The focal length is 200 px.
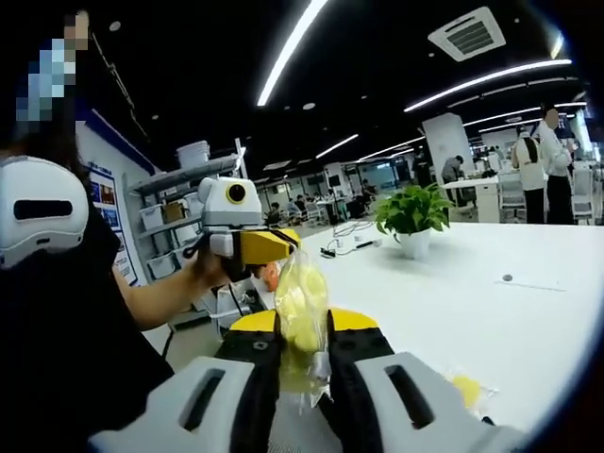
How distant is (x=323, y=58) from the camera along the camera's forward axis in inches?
73.89

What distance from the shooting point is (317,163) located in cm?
600.1

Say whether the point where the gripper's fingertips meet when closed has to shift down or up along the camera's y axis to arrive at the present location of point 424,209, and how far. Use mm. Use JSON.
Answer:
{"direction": "up", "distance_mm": 110}

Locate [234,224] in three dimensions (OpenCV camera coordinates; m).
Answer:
(-0.082, 0.001, 0.227)

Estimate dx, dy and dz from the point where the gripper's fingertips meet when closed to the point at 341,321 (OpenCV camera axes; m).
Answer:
(0.008, -0.006, -0.037)

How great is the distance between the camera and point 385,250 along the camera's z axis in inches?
38.61

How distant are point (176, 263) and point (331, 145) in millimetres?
4962

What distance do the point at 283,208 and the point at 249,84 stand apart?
12.797 feet

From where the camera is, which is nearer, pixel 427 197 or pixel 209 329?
pixel 427 197

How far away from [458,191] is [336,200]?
11.197 ft

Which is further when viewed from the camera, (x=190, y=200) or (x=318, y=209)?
(x=318, y=209)

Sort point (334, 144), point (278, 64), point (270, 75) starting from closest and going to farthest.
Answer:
point (278, 64) < point (270, 75) < point (334, 144)

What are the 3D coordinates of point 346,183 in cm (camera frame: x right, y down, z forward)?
(130.8, -119.4, 585.9)

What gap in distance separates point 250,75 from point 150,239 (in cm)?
248.7

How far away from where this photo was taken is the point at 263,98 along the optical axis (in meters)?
2.303

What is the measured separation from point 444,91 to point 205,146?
4.278 m

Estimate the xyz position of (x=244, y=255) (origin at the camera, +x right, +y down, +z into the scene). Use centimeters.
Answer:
(-4.8, 2.7, 15.7)

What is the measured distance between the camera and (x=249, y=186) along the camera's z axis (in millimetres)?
245

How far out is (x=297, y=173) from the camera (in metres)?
5.953

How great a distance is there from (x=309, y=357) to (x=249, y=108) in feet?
11.327

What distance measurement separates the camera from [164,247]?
2372mm

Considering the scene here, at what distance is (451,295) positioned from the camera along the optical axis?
1.437 ft

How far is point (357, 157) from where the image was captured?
5824 mm

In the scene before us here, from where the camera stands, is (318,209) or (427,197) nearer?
(427,197)

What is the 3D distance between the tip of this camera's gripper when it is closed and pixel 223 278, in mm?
187

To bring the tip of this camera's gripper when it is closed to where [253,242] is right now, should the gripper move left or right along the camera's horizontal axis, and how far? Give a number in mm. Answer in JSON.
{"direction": "left", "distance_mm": 50}

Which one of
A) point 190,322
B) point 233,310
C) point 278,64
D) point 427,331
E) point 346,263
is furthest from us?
point 190,322
